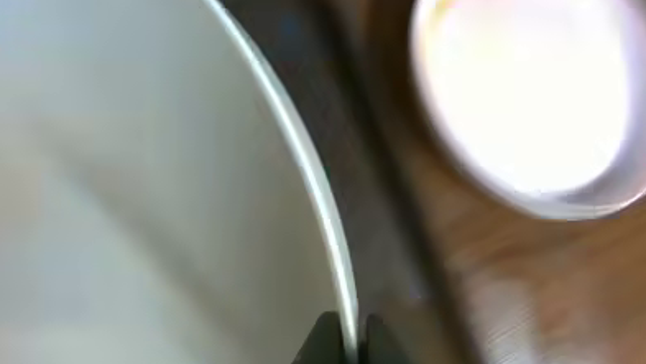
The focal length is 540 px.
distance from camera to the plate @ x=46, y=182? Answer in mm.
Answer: Close to 116mm.
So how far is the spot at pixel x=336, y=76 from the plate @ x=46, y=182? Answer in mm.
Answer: It comes to 208mm.
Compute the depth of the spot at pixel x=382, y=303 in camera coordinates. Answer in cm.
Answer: I'd say 28.4cm.
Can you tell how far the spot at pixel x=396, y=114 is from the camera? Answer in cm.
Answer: I'd say 31.0cm.
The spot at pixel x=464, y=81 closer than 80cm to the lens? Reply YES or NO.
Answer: YES
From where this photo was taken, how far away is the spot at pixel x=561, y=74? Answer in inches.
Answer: Close to 13.7in.
